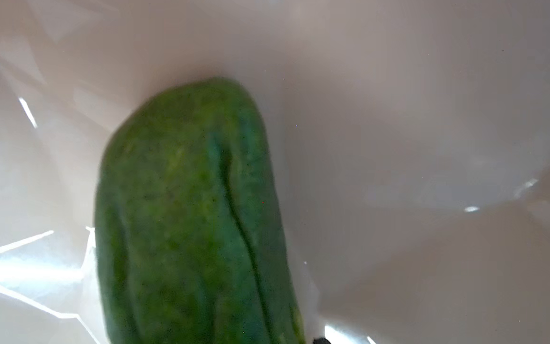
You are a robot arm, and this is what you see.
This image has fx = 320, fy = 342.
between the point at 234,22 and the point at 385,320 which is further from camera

the point at 385,320

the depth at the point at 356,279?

9.9 cm

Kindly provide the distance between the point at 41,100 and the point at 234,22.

4.9 cm

